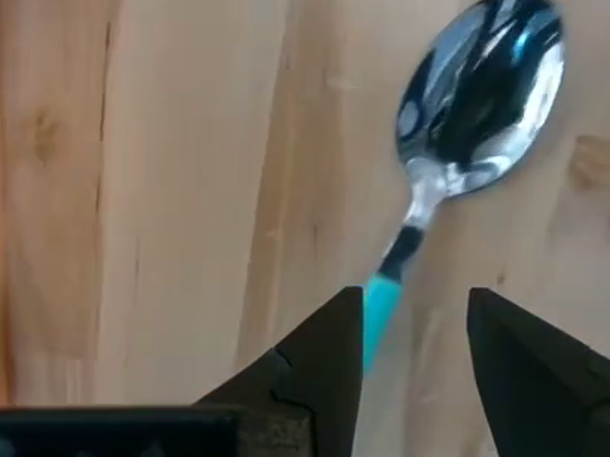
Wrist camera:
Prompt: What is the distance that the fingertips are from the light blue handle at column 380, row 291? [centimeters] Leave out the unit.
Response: 3.6

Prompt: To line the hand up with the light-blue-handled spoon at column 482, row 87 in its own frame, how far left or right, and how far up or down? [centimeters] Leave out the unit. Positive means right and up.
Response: (1.9, 4.6)

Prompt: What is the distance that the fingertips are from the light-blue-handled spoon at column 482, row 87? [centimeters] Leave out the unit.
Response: 6.1

